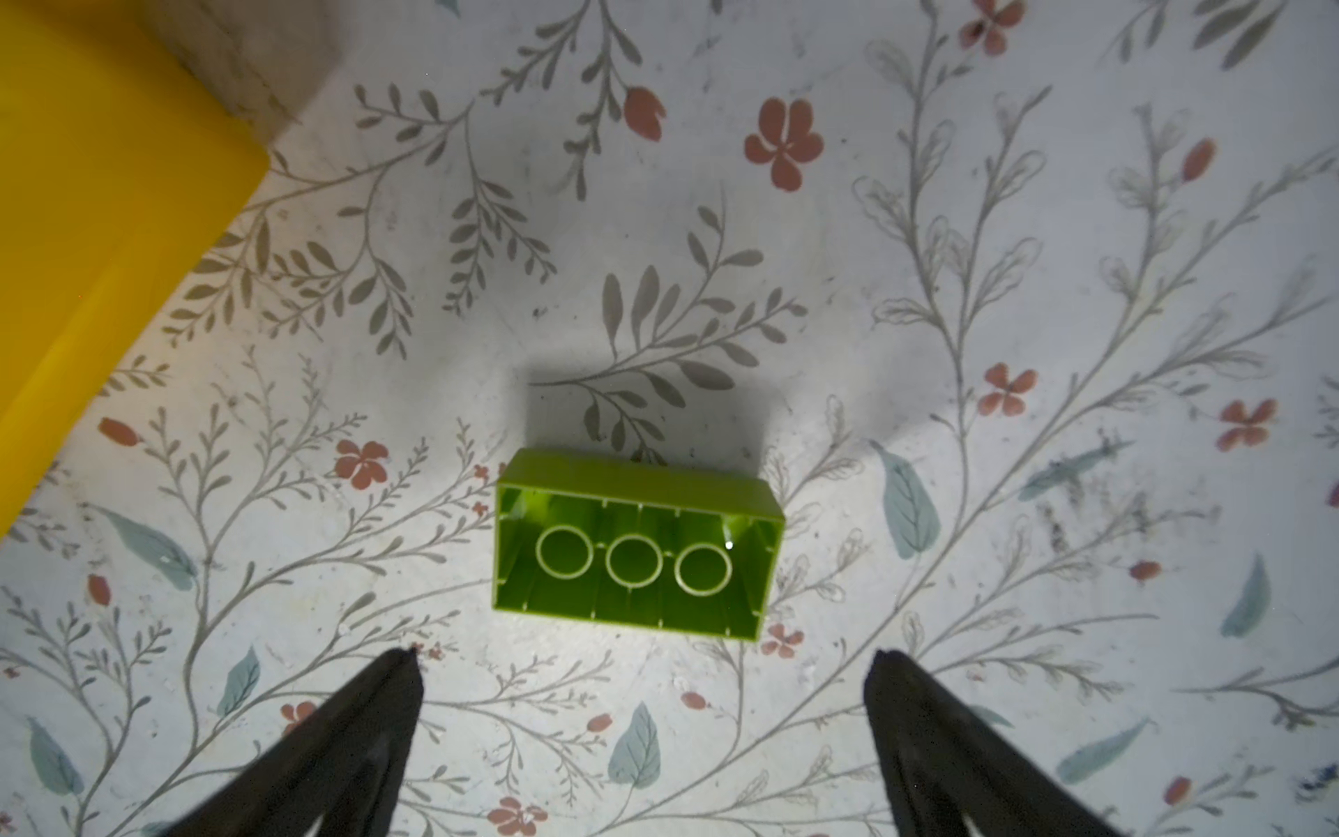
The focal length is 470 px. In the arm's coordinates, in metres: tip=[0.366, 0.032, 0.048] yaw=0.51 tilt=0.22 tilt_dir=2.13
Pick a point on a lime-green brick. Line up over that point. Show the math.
Lime-green brick: pixel (621, 542)
Spot straight below the gripper: (653, 618)
Error right in the picture ≈ -0.009 m
Error up in the picture ≈ 0.017 m
Picture right, in the arm's axes = (cos(yaw), sin(yaw)) = (cos(0.51), sin(0.51)) = (0.873, 0.488)
Picture up, in the arm's axes = (-sin(yaw), cos(yaw)) = (-0.488, 0.873)
Move = error right × picture right + error up × picture up = -0.009 × (0.873, 0.488) + 0.017 × (-0.488, 0.873) = (-0.016, 0.010) m
New position = tip + move = (0.366, 0.032) + (-0.016, 0.010) = (0.350, 0.042) m
Distance to move = √((-0.016)² + 0.010²) = 0.019 m
Lined up to begin with (within 0.02 m)? 0.019 < 0.02, so yes
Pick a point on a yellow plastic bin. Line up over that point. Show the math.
Yellow plastic bin: pixel (132, 167)
Spot straight below the gripper: (653, 618)
Error right in the picture ≈ -0.082 m
Error up in the picture ≈ 0.089 m
Picture right, in the arm's axes = (cos(yaw), sin(yaw)) = (cos(0.51), sin(0.51)) = (0.873, 0.488)
Picture up, in the arm's axes = (-sin(yaw), cos(yaw)) = (-0.488, 0.873)
Move = error right × picture right + error up × picture up = -0.082 × (0.873, 0.488) + 0.089 × (-0.488, 0.873) = (-0.115, 0.038) m
New position = tip + move = (0.366, 0.032) + (-0.115, 0.038) = (0.251, 0.070) m
Distance to move = √((-0.115)² + 0.038²) = 0.121 m
Lined up to begin with (within 0.02 m)? 0.121 ≥ 0.02, so no
